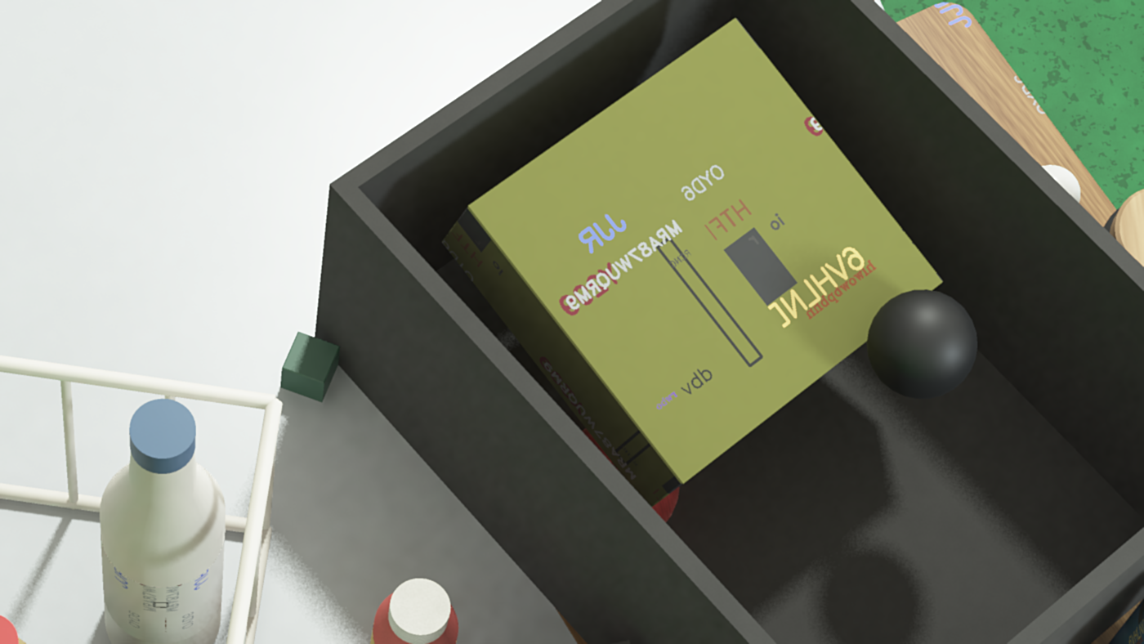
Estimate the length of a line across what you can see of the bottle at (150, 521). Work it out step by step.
Real size ≈ 5.9 cm
Endpoints: (100, 521), (225, 521)
Apparent size = 225 − 100 = 125 px
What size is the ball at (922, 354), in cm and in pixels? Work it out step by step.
Real size ≈ 5.5 cm
Endpoints: (922, 289), (922, 398)
Apparent size = 398 − 289 = 109 px
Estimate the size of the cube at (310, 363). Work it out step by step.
Real size ≈ 3.2 cm
Endpoints: (299, 394), (319, 339)
Apparent size = √((319 − 299)² + (394 − 339)²) = 59 px
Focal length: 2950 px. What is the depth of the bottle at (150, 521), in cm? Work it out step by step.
Depth = focal length × real size ÷ apparent size = 2950 × 5.9 ÷ 125 = 139.2 cm
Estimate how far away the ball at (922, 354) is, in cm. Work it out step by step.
Depth = focal length × real size ÷ apparent size = 2950 × 5.5 ÷ 109 = 148.9 cm
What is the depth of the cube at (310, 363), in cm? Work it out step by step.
Depth = focal length × real size ÷ apparent size = 2950 × 3.2 ÷ 59 = 160.0 cm
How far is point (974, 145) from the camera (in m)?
1.549
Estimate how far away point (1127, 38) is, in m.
2.522
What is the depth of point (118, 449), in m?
1.579
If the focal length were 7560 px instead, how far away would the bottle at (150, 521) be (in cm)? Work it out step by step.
Depth = focal length × real size ÷ apparent size = 7560 × 5.9 ÷ 125 = 356.8 cm
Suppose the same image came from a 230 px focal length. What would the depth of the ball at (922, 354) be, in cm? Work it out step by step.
Depth = focal length × real size ÷ apparent size = 230 × 5.5 ÷ 109 = 11.6 cm
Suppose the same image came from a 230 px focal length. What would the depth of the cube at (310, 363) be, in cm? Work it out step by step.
Depth = focal length × real size ÷ apparent size = 230 × 3.2 ÷ 59 = 12.5 cm
